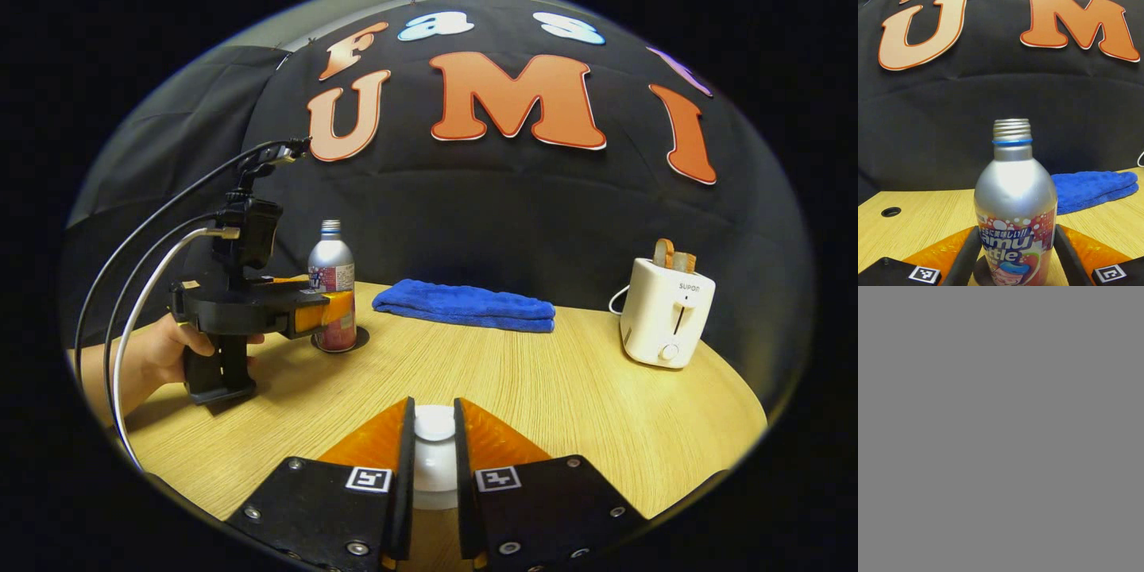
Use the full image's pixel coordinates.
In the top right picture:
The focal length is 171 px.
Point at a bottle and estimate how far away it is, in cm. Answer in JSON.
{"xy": [1015, 213], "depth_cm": 9.1}
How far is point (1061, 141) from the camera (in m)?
0.401
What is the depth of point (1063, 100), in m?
0.363
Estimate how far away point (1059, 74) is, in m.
0.339
